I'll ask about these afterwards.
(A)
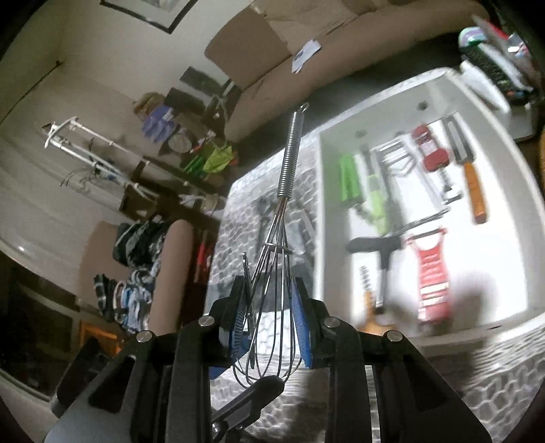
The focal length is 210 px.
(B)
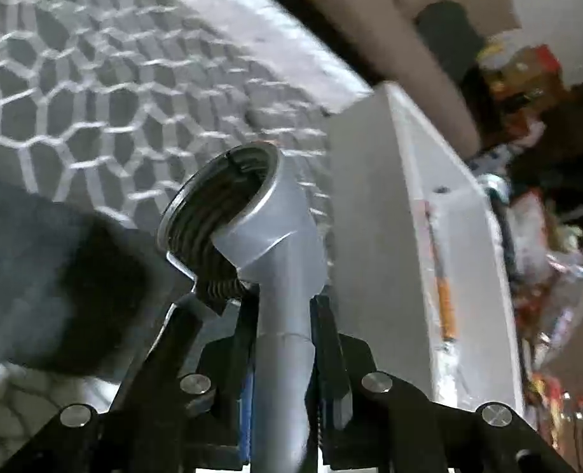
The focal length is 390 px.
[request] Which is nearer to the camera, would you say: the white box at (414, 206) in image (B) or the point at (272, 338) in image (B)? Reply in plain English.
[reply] The point at (272, 338) in image (B) is closer to the camera.
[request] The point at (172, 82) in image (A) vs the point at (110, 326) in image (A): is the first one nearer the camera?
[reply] No.
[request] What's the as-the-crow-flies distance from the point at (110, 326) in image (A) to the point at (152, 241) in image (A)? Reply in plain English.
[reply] Around 57.1 cm, point to point.
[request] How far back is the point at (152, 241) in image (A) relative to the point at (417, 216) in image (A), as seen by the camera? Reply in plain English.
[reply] About 79.4 cm.
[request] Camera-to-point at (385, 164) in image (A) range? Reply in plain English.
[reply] The camera is 34.1 cm from the point at (385, 164) in image (A).
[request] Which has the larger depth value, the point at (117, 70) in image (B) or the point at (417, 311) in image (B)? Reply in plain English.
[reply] Looks like the point at (417, 311) in image (B).
